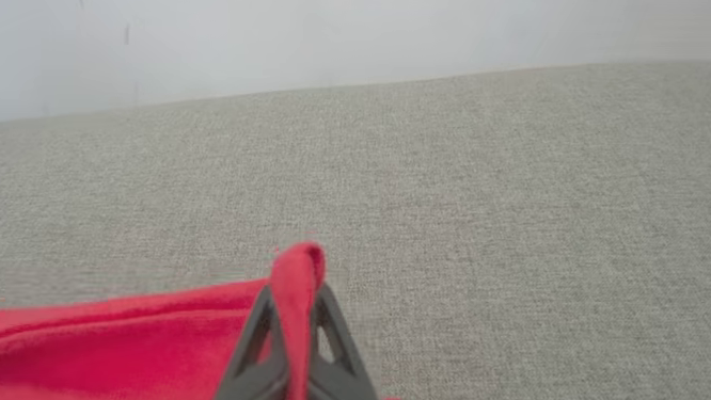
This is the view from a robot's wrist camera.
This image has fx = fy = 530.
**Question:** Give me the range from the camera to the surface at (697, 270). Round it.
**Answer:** 21cm

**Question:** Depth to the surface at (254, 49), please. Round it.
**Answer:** 51cm

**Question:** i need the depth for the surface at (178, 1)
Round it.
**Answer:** 49cm

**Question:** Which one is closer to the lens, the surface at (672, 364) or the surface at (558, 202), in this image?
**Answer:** the surface at (672, 364)

